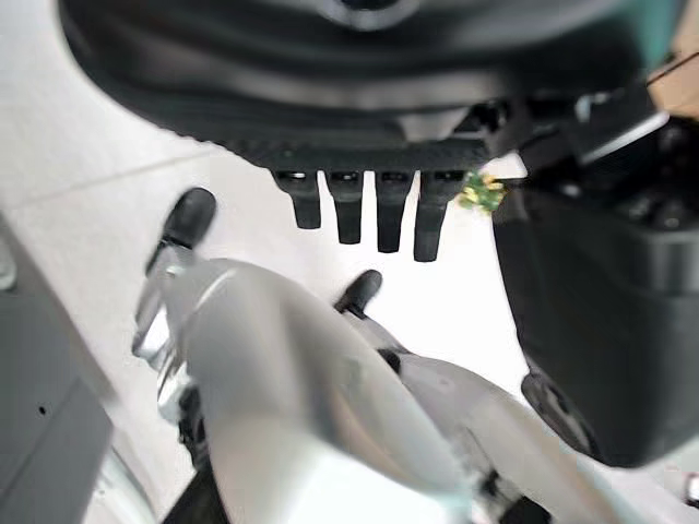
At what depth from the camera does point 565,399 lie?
7.6 cm

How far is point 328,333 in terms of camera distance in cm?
13.7

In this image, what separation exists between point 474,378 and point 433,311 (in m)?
0.506

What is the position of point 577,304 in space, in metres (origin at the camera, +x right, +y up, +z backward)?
(0.039, -0.006, -0.062)

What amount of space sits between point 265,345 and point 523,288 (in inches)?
3.69

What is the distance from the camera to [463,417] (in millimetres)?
277

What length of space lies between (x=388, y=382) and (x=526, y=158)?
3.83 inches

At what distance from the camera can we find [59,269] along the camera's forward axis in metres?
0.496

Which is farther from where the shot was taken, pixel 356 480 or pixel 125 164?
pixel 125 164

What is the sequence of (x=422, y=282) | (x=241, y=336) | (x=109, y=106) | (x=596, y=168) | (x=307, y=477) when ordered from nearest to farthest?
(x=596, y=168), (x=307, y=477), (x=241, y=336), (x=109, y=106), (x=422, y=282)

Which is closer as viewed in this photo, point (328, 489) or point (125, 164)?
point (328, 489)

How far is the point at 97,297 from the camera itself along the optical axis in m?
0.523

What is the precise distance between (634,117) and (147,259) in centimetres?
62.8

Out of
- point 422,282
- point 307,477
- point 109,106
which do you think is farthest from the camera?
point 422,282

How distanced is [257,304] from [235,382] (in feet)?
0.127

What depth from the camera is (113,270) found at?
1.722 ft

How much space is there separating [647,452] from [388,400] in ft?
0.239

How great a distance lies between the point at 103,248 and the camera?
20.27 inches

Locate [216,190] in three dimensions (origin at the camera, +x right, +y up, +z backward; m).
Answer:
(-0.250, 0.140, -0.563)

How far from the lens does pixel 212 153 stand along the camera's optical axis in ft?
1.808

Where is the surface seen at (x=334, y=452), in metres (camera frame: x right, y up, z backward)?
(-0.009, -0.051, -0.095)

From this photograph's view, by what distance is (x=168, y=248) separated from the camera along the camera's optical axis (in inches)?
21.11
